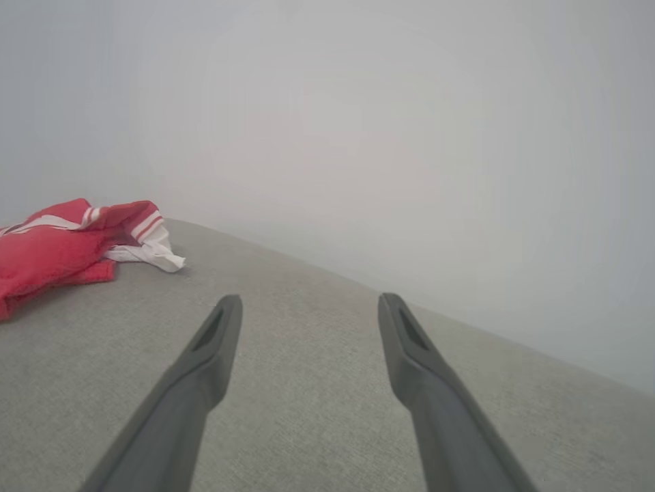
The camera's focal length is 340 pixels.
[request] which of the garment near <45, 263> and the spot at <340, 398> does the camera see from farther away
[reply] the garment near <45, 263>
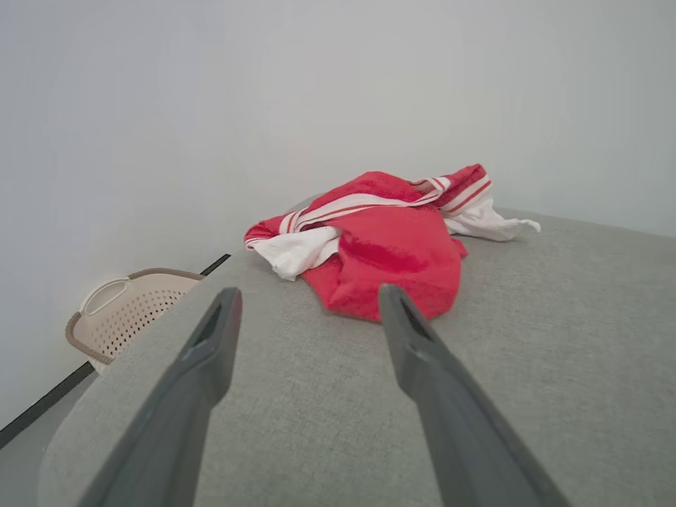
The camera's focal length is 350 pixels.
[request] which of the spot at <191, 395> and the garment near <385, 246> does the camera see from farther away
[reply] the garment near <385, 246>
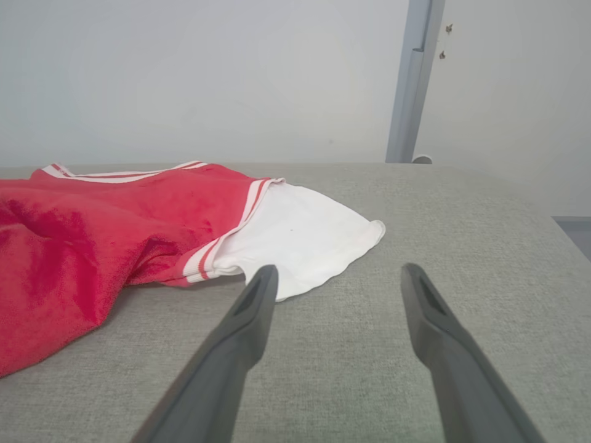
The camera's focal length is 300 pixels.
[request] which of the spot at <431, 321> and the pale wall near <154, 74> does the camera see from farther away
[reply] the pale wall near <154, 74>
